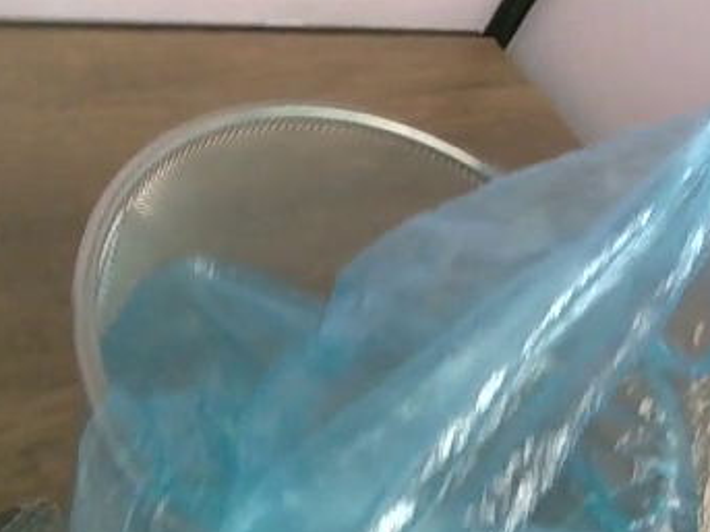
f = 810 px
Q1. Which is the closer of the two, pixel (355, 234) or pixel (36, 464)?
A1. pixel (355, 234)

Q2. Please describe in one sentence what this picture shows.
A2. A crumpled, translucent blue plastic sheet or bag partly covers a clear, round-rimmed object on a brown wood-grain surface.

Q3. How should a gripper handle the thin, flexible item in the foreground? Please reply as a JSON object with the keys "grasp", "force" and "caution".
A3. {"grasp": "pinch a gathered fold", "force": "light but secure", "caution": "lift slowly to avoid tearing it or dragging the round-rimmed object beneath it"}

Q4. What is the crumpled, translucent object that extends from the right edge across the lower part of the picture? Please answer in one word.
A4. Plastic

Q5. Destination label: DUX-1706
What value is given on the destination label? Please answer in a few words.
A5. DUX-1706

